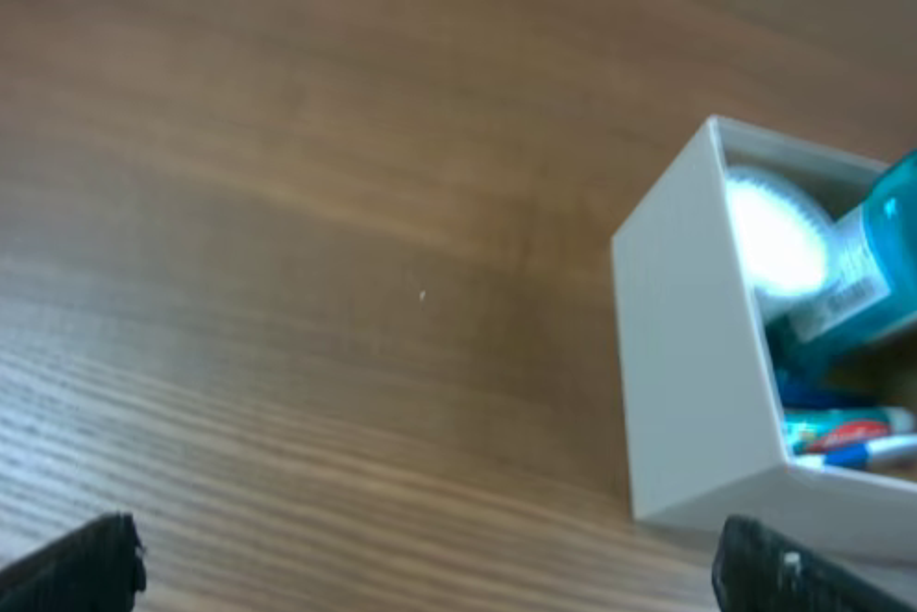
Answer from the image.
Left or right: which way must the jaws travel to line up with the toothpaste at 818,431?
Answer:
Right.
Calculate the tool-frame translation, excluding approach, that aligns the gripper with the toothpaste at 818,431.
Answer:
Right by 0.212 metres, down by 0.118 metres.
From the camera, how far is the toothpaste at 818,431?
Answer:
0.324 metres.
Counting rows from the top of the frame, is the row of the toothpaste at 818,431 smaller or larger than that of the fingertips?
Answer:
Smaller.
